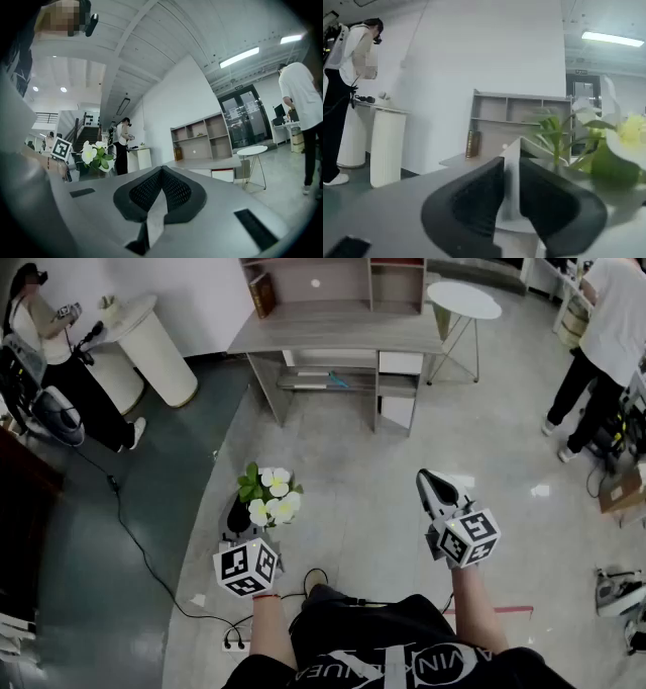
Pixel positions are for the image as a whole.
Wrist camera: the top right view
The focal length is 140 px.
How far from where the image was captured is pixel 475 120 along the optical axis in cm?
136.9

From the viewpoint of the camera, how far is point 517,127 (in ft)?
4.288

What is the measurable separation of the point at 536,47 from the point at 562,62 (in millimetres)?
328

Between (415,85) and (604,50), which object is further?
(604,50)

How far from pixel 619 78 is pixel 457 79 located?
181.37 inches

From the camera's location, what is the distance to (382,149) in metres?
1.212

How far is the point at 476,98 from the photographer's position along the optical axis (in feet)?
4.404

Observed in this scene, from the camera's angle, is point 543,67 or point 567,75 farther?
point 567,75

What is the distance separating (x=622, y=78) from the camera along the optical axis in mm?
2884

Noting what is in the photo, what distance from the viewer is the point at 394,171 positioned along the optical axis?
1.315 metres

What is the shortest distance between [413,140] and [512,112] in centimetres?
114.9

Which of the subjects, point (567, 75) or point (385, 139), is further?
point (567, 75)

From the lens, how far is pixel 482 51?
1.410 meters

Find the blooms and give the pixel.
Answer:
[624, 149]

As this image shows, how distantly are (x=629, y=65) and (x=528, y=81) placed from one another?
12.443 ft

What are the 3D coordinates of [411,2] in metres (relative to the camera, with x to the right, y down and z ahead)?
(-1.394, -2.056, 1.759)

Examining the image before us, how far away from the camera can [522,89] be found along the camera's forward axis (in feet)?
4.279

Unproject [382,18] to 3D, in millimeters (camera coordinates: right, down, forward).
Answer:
(-2026, -1881, 1922)
